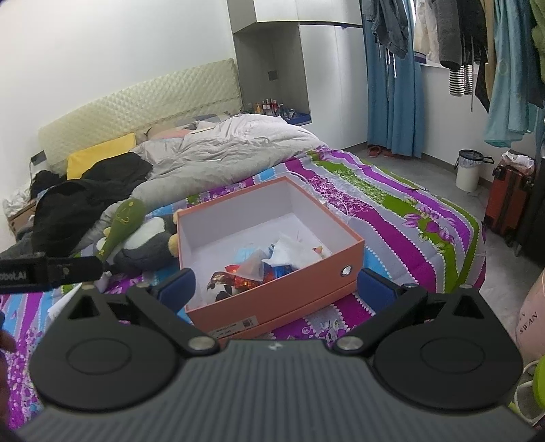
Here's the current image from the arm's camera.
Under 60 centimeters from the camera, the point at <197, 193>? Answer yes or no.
no
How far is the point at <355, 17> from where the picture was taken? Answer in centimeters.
178.3 centimeters
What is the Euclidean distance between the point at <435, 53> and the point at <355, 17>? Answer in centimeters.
114.9 centimeters
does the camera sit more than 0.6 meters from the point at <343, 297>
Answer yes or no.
no
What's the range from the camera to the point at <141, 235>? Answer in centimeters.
57.8 centimeters
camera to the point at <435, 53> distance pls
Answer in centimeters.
107.6 centimeters
